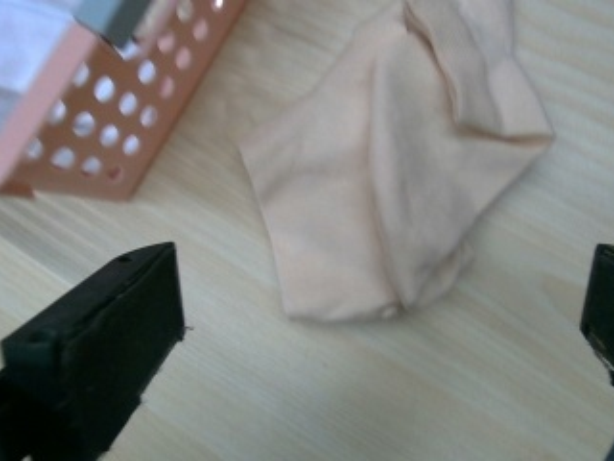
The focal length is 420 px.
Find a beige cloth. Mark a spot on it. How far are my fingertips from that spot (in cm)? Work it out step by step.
Where the fingertips would meet: pixel (375, 262), depth ~ 11.2 cm
Beige cloth: pixel (380, 164), depth ~ 19.4 cm
Ahead = object depth - fingertip depth = 19.4 - 11.2 = 8.2 cm
Right of the fingertips ~ 0.9 cm
Down from the fingertips ~ -4.0 cm
Total distance = sqrt(ahead**2 + right**2 + down**2) = sqrt(8.2**2 + 0.9**2 + (-4.0)**2) = 9.2 cm
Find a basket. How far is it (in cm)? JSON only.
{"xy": [75, 146], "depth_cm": 15.5}
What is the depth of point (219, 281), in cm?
20.0
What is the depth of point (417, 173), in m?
0.193
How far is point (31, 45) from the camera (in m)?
0.199
